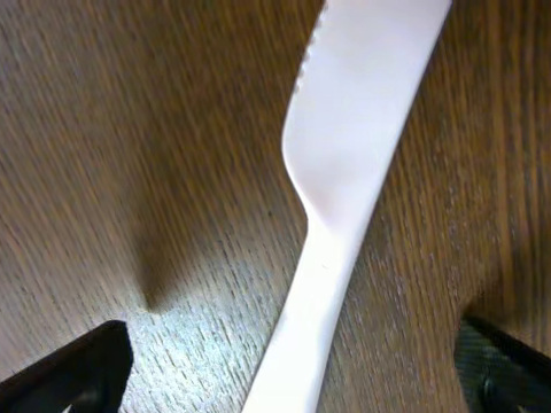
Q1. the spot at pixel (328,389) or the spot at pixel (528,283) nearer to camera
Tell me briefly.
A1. The spot at pixel (528,283) is closer.

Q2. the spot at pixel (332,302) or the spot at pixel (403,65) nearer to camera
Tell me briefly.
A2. The spot at pixel (403,65) is closer.

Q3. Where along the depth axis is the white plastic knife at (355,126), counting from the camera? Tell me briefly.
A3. It's 7.6 centimeters away.

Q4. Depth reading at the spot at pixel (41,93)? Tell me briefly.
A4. 8.3 centimeters or so.

